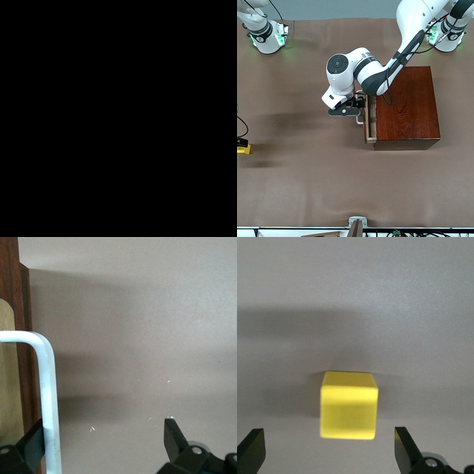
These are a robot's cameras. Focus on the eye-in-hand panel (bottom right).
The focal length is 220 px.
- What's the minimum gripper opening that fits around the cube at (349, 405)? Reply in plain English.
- Probably around 5.0 cm.
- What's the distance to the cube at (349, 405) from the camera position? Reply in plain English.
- Maybe 19.2 cm.
